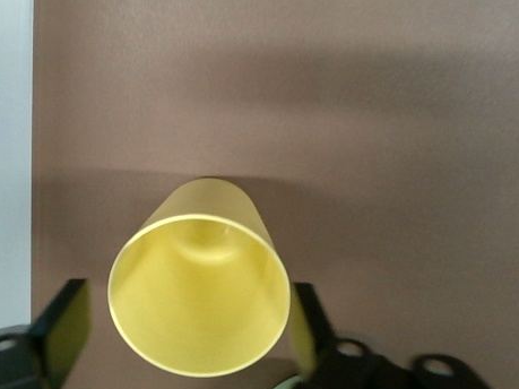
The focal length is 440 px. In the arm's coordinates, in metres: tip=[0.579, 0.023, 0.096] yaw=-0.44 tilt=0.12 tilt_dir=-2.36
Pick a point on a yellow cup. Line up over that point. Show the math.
Yellow cup: pixel (199, 282)
Where the gripper would land: (206, 218)
Gap right in the picture ≈ -0.004 m
Gap up in the picture ≈ -0.033 m
Picture right, in the arm's axes = (cos(yaw), sin(yaw)) = (cos(-0.44), sin(-0.44)) = (0.905, -0.426)
Picture up, in the arm's axes = (-sin(yaw), cos(yaw)) = (0.426, 0.905)
Move = gap right × picture right + gap up × picture up = -0.004 × (0.905, -0.426) + (-0.033) × (0.426, 0.905) = (-0.018, -0.028) m
Goal = tip + move = (0.579, 0.023) + (-0.018, -0.028) = (0.561, -0.005) m
Distance to move = √((-0.018)² + (-0.028)²) = 0.033 m
Lined up already (within 0.02 m)? 0.033 ≥ 0.02, so no
